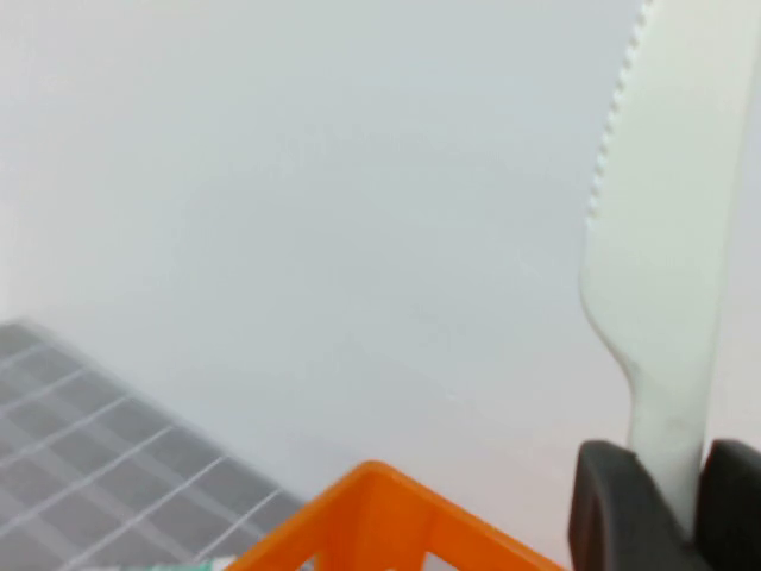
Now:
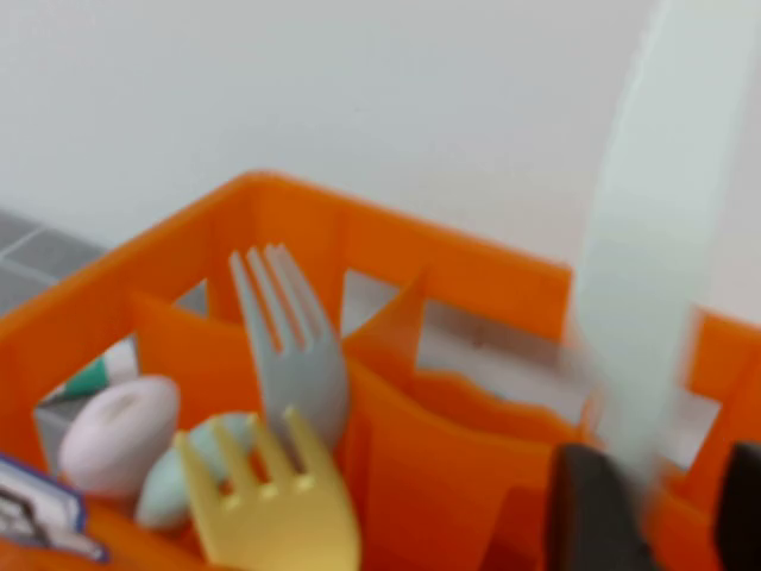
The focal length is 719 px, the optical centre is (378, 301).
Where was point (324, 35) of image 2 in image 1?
[434, 333]
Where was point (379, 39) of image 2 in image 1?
[478, 346]
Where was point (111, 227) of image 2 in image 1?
[231, 435]
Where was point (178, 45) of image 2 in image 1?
[318, 314]
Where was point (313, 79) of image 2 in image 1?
[420, 360]
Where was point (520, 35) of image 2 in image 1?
[590, 368]
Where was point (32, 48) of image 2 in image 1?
[202, 290]
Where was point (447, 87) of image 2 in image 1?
[528, 391]
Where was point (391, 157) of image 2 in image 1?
[475, 431]
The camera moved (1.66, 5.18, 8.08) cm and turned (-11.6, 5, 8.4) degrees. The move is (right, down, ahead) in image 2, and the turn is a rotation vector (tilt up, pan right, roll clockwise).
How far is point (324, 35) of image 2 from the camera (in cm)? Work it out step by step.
Same point in image 1: (434, 333)
Lens distortion: small
Corrected for the turn = (434, 333) rotated by (11.6, -5, -8.4) degrees = (365, 183)
Shift in y = 183 − 35 = 148 px
Pixels from centre = 183 − 301 = -118 px
Depth = (focal length × move down − pixels from centre × move ahead) / shift = (719 × 5.18 − (-118) × 8.08) / 148 = (3724.42 − (-953.44)) / 148 = 4677.86 / 148 = 31.6 cm
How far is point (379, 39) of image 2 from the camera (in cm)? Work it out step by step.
Same point in image 1: (478, 346)
Lens distortion: small
Corrected for the turn = (478, 346) rotated by (11.6, -5, -8.4) degrees = (410, 190)
Shift in y = 190 − 39 = 151 px
Pixels from centre = 190 − 301 = -111 px
Depth = (focal length × move down − pixels from centre × move ahead) / shift = (719 × 5.18 − (-111) × 8.08) / 151 = (3724.42 − (-896.88)) / 151 = 4621.3 / 151 = 30.6 cm
